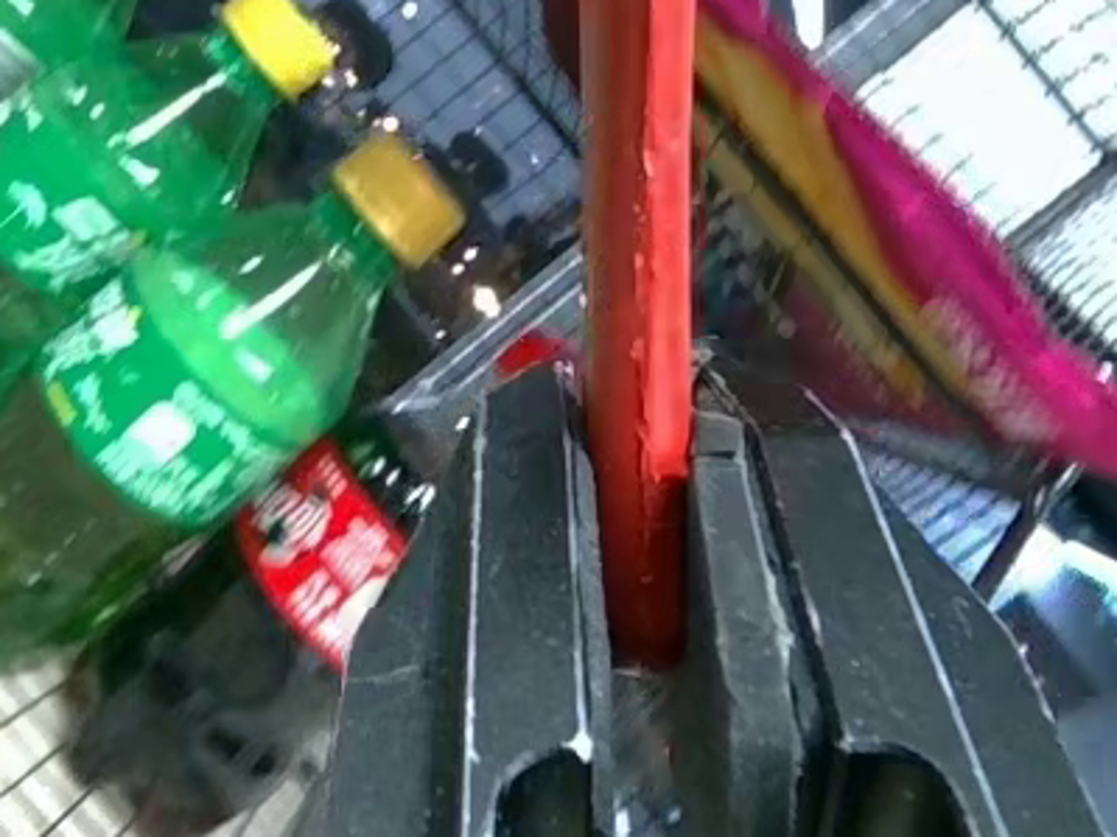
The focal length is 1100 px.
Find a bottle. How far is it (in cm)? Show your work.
Pixel: (205, 365)
Edges: (81, 312), (253, 491)
Span in the image = sqrt((253 - 81)^2 + (491 - 312)^2) = 248 px
Actual span ≈ 5.6 cm
Depth = focal length * actual span / span in the image = 1100 * 5.6 / 248 = 24.8 cm
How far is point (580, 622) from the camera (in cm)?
6.4
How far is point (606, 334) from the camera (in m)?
0.072
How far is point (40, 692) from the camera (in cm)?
27.6
